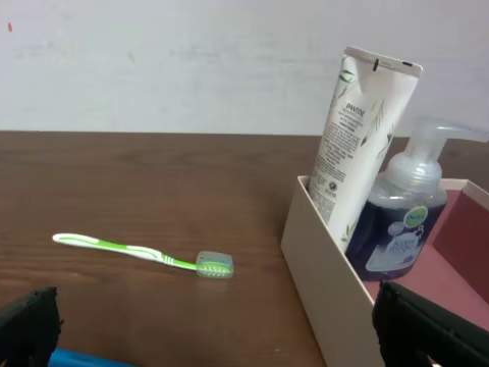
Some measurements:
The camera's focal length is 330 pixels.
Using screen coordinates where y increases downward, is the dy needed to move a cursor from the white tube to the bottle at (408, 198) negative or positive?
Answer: Positive.
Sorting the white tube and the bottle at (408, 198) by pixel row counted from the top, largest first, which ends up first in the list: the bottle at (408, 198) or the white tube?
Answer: The bottle.
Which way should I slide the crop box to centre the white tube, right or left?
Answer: Right.
